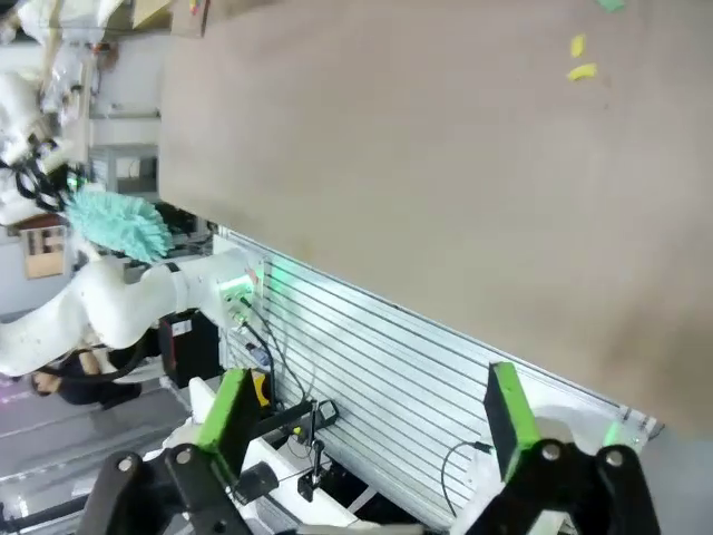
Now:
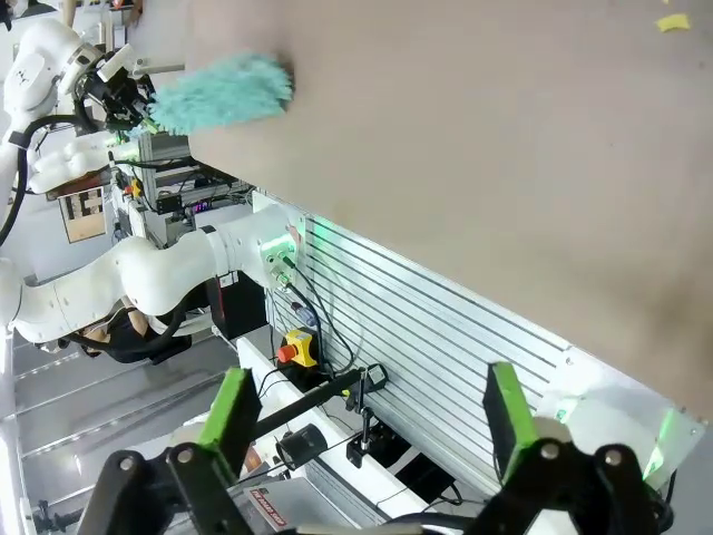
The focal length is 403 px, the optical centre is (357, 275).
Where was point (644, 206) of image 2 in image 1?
[566, 225]
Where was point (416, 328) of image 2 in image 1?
[366, 363]
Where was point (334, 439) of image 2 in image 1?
[285, 473]
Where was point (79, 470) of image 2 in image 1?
[24, 511]
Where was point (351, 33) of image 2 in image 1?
[320, 85]
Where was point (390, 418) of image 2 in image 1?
[341, 455]
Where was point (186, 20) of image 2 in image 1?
[167, 64]
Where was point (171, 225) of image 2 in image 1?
[128, 270]
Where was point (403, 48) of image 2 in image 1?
[364, 99]
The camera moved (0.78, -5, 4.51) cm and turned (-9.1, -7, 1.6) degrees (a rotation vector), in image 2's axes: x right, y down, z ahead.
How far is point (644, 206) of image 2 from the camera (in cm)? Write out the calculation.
Match in image 1: (566, 225)
Lens distortion: too large to triangulate
Depth by eye ≈ 25.4 cm
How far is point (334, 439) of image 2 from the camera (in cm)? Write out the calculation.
Match in image 1: (285, 473)
Lens distortion: too large to triangulate
Depth by eye ≈ 87.1 cm
